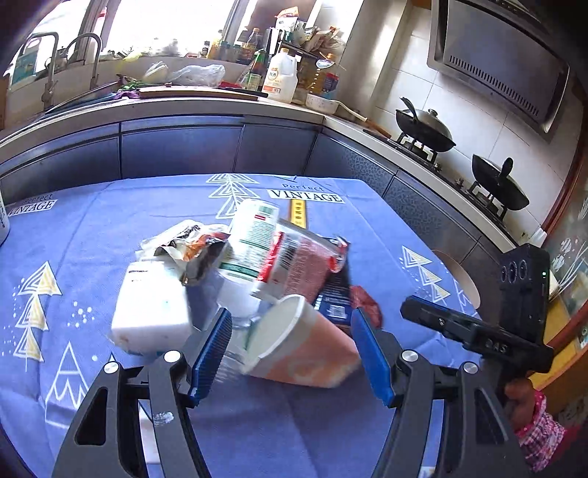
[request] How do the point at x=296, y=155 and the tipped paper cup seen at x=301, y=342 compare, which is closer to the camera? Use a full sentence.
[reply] Looking at the point at x=296, y=155 and the tipped paper cup seen at x=301, y=342, the camera sits closer to the tipped paper cup seen at x=301, y=342.
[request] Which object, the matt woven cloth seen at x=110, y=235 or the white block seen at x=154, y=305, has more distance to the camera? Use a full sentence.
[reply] In this photo, of the matt woven cloth seen at x=110, y=235 and the white block seen at x=154, y=305, the more distant one is the matt woven cloth.
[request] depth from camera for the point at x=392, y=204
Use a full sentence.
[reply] The picture puts the point at x=392, y=204 at a depth of 0.739 m.
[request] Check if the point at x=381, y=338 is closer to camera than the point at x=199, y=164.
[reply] yes
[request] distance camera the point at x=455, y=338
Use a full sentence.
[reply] The range from the camera to the point at x=455, y=338 is 0.130 m.
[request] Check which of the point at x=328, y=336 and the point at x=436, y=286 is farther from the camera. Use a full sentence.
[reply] Comparing the point at x=436, y=286 and the point at x=328, y=336, the more distant object is the point at x=436, y=286.
